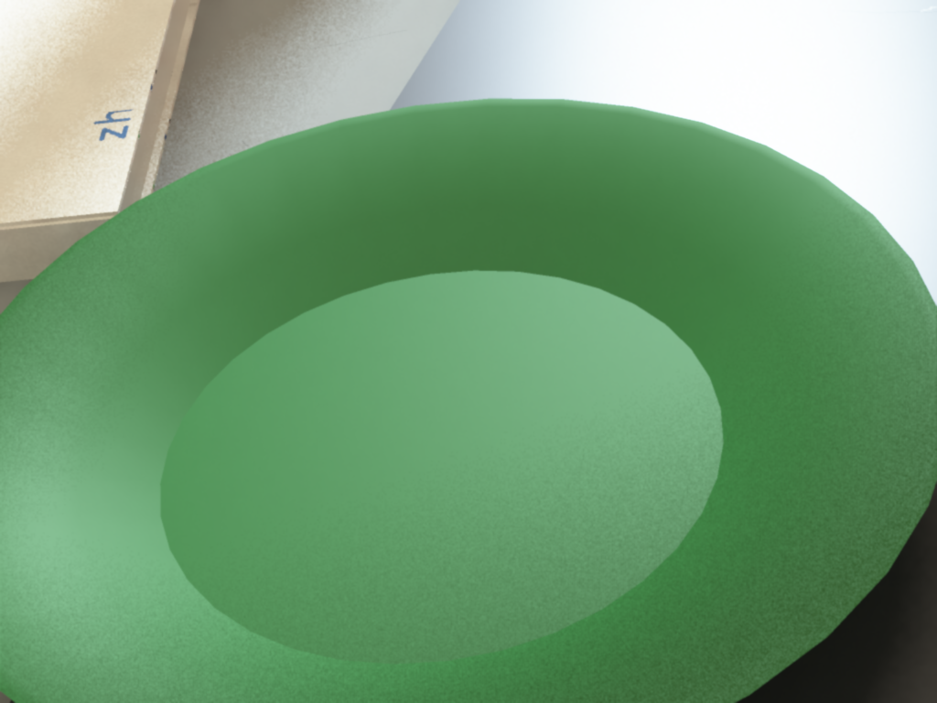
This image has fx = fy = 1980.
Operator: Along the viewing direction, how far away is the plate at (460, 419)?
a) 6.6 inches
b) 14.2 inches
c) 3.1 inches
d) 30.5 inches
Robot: b
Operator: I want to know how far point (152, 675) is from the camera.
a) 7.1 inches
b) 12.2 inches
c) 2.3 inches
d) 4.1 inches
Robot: b
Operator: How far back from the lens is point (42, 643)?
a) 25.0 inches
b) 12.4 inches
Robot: b
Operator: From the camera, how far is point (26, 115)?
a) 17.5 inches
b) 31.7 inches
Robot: a
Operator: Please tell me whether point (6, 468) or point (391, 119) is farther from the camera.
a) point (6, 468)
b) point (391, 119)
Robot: b
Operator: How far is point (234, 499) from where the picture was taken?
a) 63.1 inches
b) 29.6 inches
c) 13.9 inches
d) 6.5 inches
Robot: c
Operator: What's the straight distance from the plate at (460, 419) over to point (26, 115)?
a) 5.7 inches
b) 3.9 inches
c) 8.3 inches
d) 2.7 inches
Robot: a
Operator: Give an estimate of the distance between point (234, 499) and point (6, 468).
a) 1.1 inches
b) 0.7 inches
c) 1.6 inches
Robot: c
